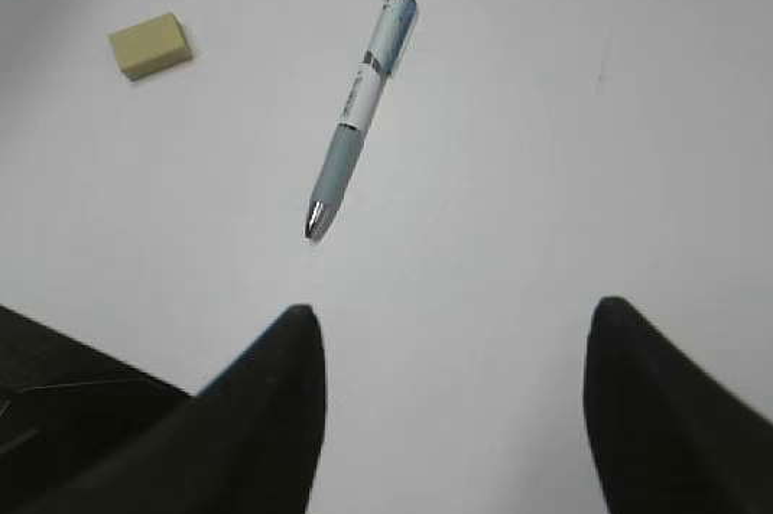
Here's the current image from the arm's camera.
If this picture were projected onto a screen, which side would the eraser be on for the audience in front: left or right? Left
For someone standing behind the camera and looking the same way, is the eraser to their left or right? Left
